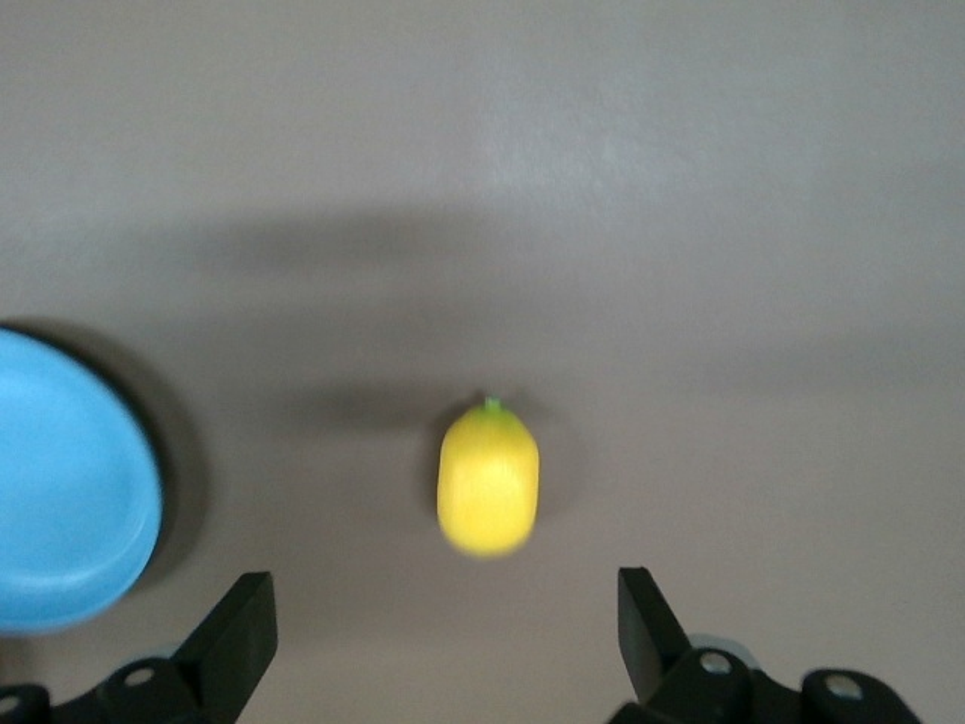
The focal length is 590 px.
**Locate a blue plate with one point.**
<61, 498>

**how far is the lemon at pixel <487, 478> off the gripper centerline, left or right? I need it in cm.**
right 1.3

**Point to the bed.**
Not in frame

